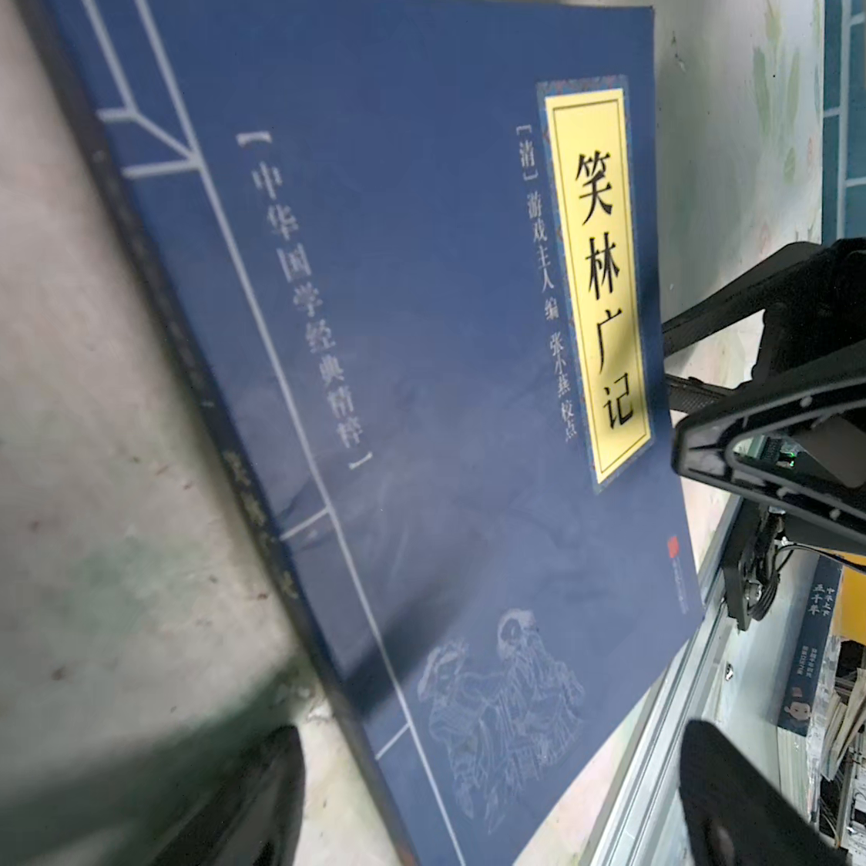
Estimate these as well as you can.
<question>To center the gripper on the yellow title label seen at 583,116, go left or right? Format: JSON</question>
<answer>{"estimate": "right"}</answer>
<question>Find how much the yellow title label is above or below the end effector axis, per the wrist camera. Use centimetres. Format: JSON Count down as positive.</question>
<answer>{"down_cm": -9.7}</answer>
<question>what correction lines the end effector up with the dark blue book seen at 373,164? horizontal and vertical
Use centimetres. Format: JSON Count left and down as positive.</question>
<answer>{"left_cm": 1.7, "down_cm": -8.8}</answer>
<question>What's the approach distance from the fingertips to the dark blue book seen at 373,164? Use centimetres. Format: JSON</question>
<answer>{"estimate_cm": 3.1}</answer>
<question>Estimate how far from the lens the yellow title label is. Use centimetres. Format: JSON</question>
<answer>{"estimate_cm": 11.5}</answer>
